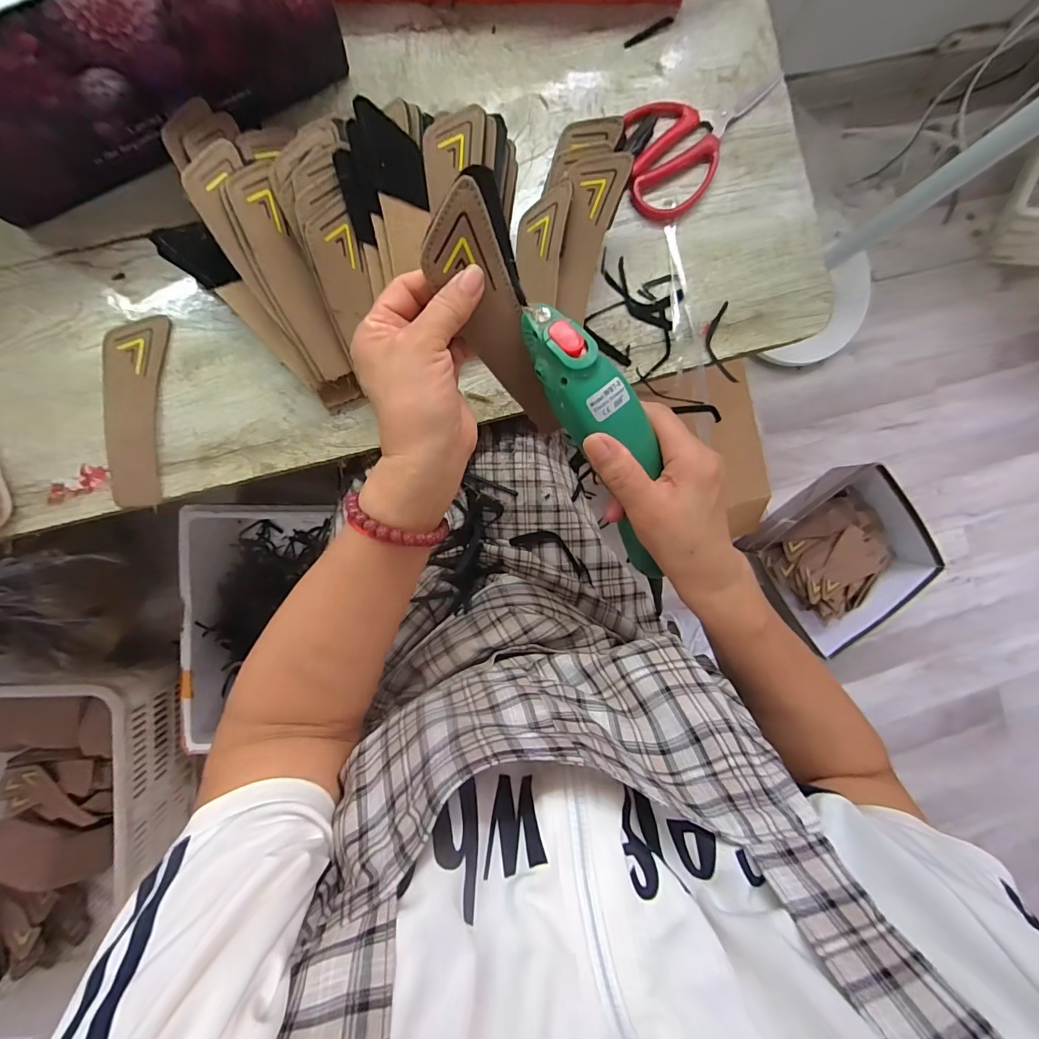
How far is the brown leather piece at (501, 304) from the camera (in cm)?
27.5
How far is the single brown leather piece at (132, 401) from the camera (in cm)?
36.4
